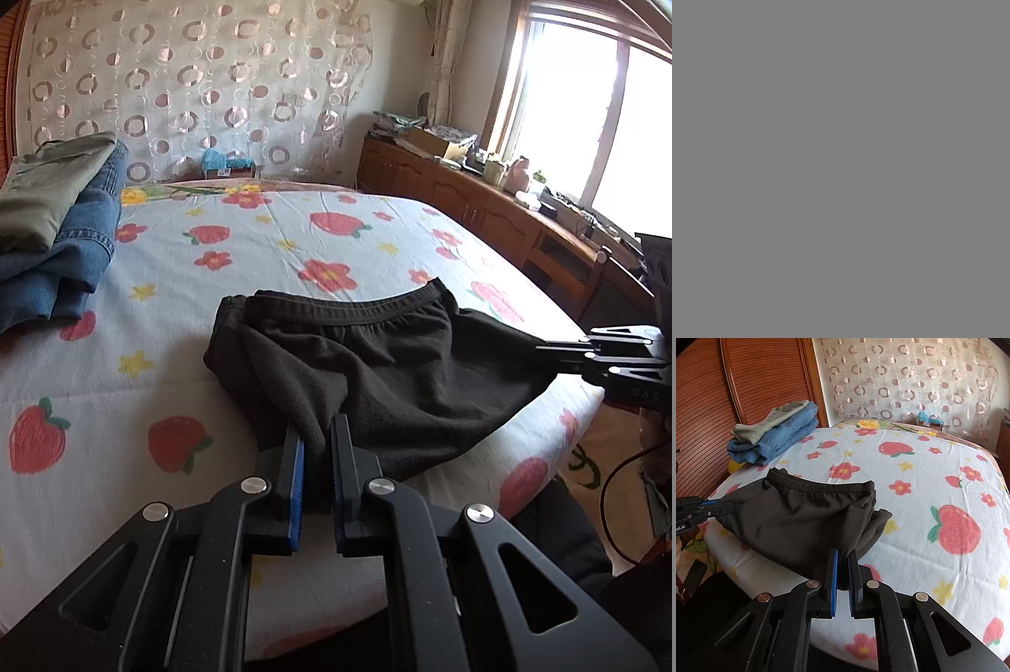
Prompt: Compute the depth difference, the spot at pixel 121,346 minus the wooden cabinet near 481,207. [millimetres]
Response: -1139

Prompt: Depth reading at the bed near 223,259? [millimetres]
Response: 269

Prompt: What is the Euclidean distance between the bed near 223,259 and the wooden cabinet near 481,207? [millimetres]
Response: 1415

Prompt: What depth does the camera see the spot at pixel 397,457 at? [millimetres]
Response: 132

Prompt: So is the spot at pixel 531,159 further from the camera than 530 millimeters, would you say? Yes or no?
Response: Yes

